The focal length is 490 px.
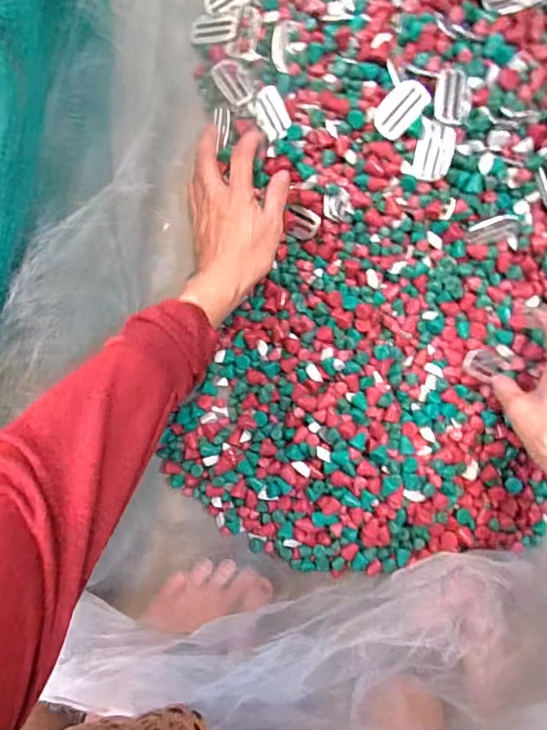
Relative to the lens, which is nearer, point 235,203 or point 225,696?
point 225,696

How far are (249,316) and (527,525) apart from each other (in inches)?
12.90

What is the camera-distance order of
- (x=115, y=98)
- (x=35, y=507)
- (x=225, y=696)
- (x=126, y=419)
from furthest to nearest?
(x=115, y=98), (x=225, y=696), (x=126, y=419), (x=35, y=507)

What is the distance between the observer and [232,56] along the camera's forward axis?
452 millimetres

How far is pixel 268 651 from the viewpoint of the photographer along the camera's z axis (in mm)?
335

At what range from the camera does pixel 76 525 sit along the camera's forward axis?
232 mm

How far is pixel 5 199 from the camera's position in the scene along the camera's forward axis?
0.334 m

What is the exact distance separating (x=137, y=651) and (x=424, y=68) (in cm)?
49.3

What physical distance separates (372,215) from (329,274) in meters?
0.065

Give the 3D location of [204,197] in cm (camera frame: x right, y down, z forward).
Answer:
(-6.1, -14.7, 43.0)

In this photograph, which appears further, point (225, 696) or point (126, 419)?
point (225, 696)

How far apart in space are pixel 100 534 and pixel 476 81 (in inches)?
16.82

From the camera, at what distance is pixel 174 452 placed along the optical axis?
46.2 cm

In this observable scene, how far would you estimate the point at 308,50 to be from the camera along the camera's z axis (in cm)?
42.8

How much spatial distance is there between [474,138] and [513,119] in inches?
1.21

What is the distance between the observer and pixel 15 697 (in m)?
0.177

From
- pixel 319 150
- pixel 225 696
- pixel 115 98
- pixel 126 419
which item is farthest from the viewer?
pixel 319 150

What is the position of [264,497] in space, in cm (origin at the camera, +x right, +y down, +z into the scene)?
(-0.8, 12.3, 45.2)

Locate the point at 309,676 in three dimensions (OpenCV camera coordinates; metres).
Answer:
(0.024, 0.209, 0.329)

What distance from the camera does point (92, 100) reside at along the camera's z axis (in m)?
0.359

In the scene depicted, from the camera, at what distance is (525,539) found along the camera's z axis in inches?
18.34

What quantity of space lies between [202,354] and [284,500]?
175 mm
